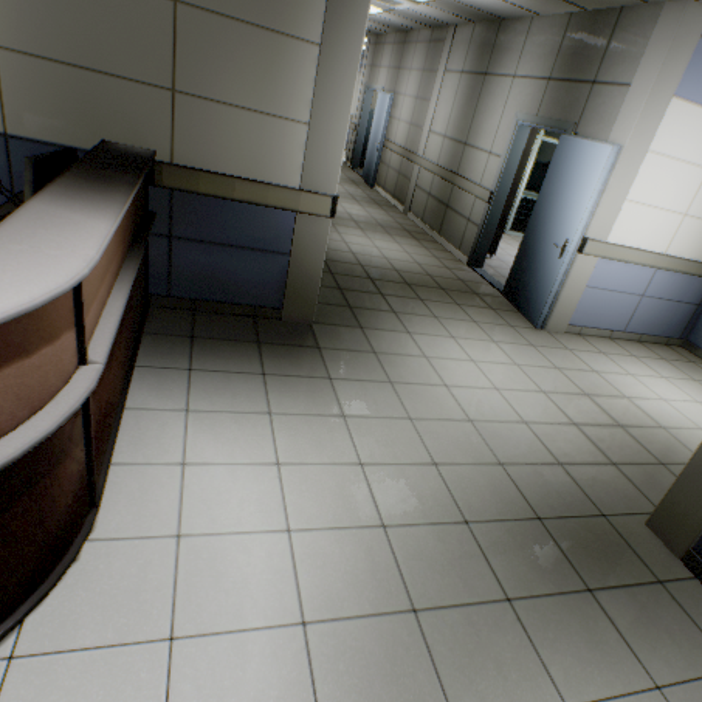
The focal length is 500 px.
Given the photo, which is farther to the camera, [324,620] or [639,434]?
[639,434]

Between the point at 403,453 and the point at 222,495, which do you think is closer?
the point at 222,495

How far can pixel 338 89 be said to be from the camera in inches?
150

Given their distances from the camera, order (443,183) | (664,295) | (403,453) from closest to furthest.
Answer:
(403,453) → (664,295) → (443,183)

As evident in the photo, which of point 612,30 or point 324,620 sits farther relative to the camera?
point 612,30

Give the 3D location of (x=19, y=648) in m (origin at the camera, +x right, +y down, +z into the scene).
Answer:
(-1.14, 1.03, 1.71)

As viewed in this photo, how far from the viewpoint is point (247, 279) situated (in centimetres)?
436

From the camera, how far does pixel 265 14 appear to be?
3.56 metres

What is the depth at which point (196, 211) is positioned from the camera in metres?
4.03

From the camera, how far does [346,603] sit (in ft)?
6.84

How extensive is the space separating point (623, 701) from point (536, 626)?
16.8 inches

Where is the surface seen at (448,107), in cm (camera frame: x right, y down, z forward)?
(178, -429, 915)

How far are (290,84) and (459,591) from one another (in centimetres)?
352

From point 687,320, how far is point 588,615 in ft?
18.4

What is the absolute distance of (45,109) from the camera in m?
3.55

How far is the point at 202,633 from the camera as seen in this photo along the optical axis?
1866 mm

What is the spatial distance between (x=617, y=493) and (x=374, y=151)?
433 inches

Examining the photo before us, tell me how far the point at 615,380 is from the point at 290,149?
3.86 m

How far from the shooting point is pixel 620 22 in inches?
210

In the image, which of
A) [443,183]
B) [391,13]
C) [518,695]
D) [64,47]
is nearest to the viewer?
[518,695]

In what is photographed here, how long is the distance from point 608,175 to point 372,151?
27.7 feet

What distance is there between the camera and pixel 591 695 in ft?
6.20

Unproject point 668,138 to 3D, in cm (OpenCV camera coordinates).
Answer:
(331, -218, 513)
